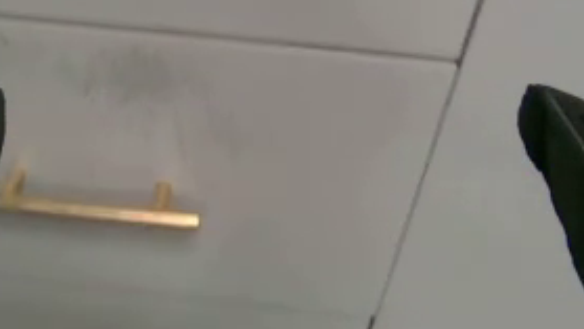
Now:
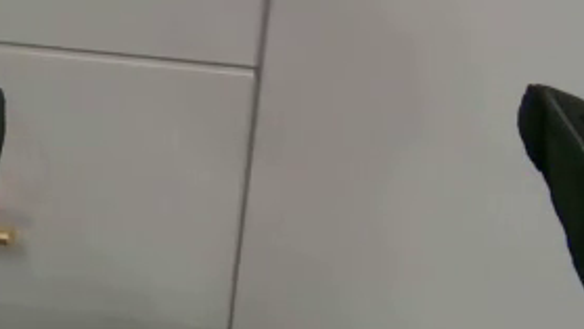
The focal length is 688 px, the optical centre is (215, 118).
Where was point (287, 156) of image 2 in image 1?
[467, 146]
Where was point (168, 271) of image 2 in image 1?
[327, 259]
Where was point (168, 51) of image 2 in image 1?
[375, 44]
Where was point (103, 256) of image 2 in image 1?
[267, 245]
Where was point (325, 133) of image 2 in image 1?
[509, 123]
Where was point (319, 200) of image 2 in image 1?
[488, 189]
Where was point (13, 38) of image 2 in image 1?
[226, 32]
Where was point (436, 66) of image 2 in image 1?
out of view
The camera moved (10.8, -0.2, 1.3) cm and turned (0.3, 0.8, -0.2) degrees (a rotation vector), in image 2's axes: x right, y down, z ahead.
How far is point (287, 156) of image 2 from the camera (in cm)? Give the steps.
Match in image 1: (467, 146)
Lens distortion: small
With the camera's turn undone = (467, 146) rotated by (-0.3, -0.8, 0.2) degrees = (456, 150)
Shift in x = 456 - 287 = 169 px
Pixels from centre = 456 - 215 = 241 px
Depth = (focal length * move right - pixels from centre * move ahead) / shift = (688 * 10.8 - 241 * 1.3) / 169 = (7430.4 - 313.3) / 169 = 7117.1 / 169 = 42.1 cm
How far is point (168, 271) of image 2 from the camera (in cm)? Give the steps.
Match in image 1: (327, 259)
Lens distortion: small
With the camera's turn undone = (327, 259) rotated by (-0.3, -0.8, 0.2) degrees = (317, 263)
Shift in x = 317 - 168 = 149 px
Pixels from centre = 317 - 215 = 102 px
Depth = (focal length * move right - pixels from centre * move ahead) / shift = (688 * 10.8 - 102 * 1.3) / 149 = (7430.4 - 132.6) / 149 = 7297.8 / 149 = 49.0 cm
